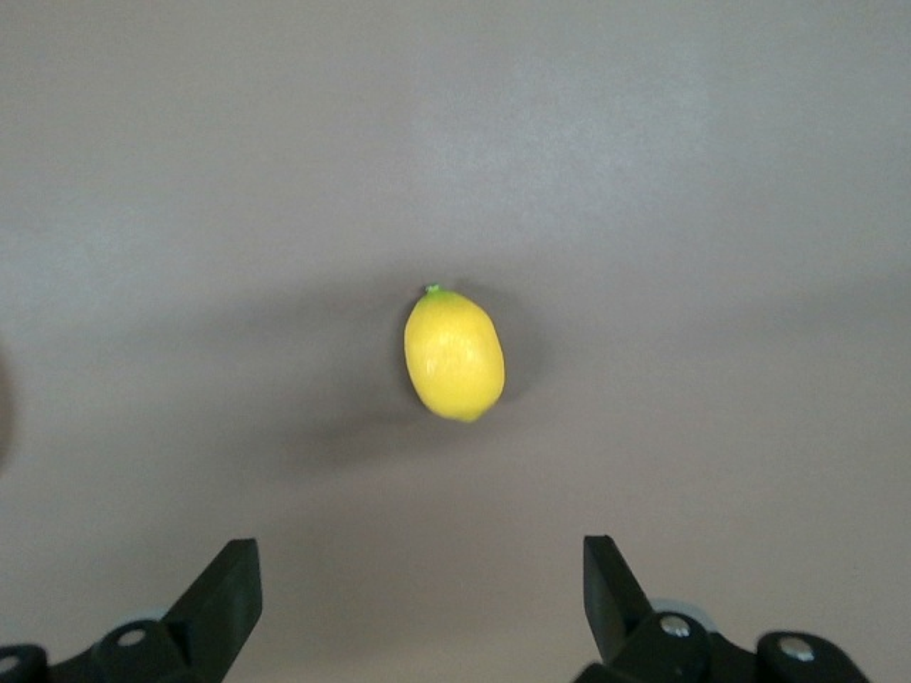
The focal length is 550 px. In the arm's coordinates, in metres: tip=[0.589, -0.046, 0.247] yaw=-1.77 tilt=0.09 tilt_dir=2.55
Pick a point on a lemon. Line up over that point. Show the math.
Lemon: pixel (456, 355)
Spot straight below the gripper: (448, 382)
Gap right in the picture ≈ 0.005 m
Gap up in the picture ≈ 0.017 m
Picture right, in the arm's axes = (cos(yaw), sin(yaw)) = (cos(-1.77), sin(-1.77)) = (-0.198, -0.980)
Picture up, in the arm's axes = (-sin(yaw), cos(yaw)) = (0.980, -0.198)
Move = gap right · picture right + gap up · picture up = 0.005 · (-0.198, -0.980) + 0.017 · (0.980, -0.198) = (0.016, -0.008) m
Goal = tip + move = (0.589, -0.046) + (0.016, -0.008) = (0.605, -0.054) m
Length of the move = √(0.016² + (-0.008)²) = 0.018 m
Lined up to begin with (within 0.02 m)? 0.018 < 0.02, so yes
